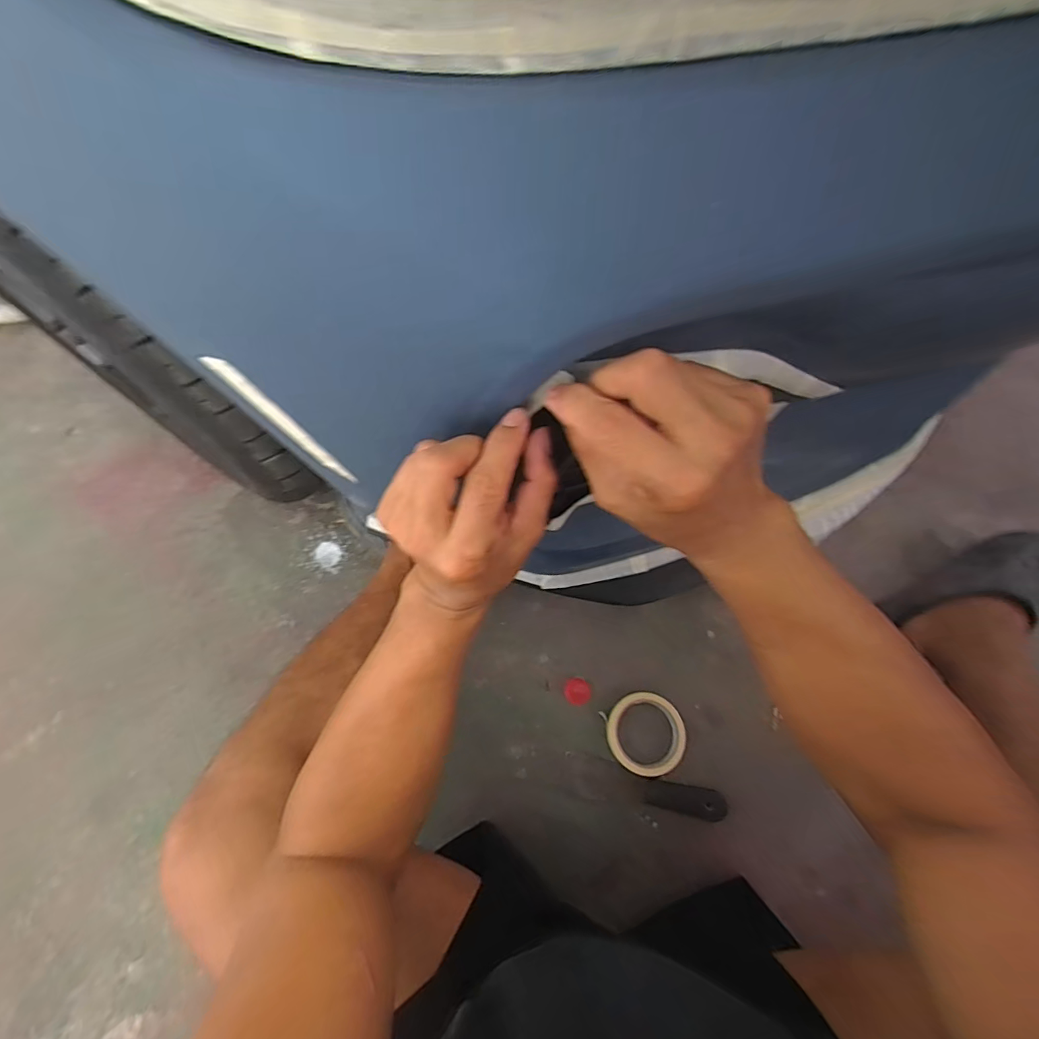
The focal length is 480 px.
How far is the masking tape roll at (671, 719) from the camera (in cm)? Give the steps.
Edge pixels: (644, 691), (644, 778)
Actual size across the line of sight ≈ 11.3 cm
Size in the image = 778 - 691 = 87 px
Depth = focal length * actual size / size in the image = 480 * 11.3 / 87 = 62.3 cm
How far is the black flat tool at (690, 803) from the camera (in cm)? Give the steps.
Edge pixels: (642, 791), (729, 809)
Actual size across the line of sight ≈ 11.2 cm
Size in the image = sqrt((729 - 642)^2 + (809 - 791)^2) = 89 px
Depth = focal length * actual size / size in the image = 480 * 11.2 / 89 = 60.4 cm
